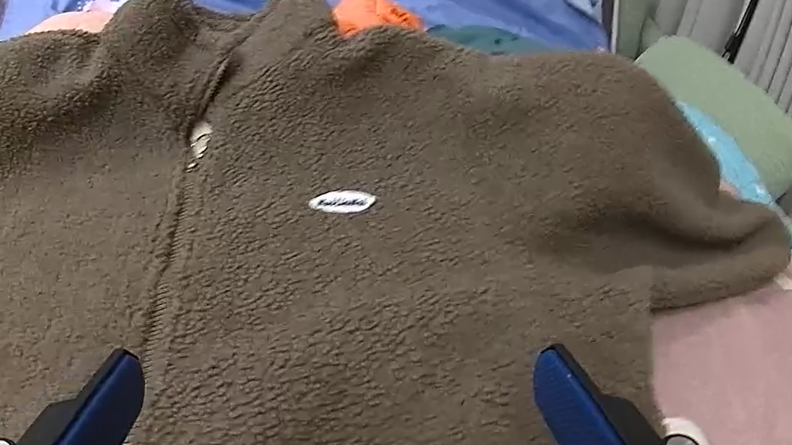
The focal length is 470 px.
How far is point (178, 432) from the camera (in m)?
0.190
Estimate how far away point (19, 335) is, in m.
0.216
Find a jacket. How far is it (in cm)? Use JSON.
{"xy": [349, 256], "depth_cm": 28.6}
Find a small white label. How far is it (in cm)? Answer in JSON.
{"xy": [341, 203], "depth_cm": 31.9}
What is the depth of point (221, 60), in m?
0.360
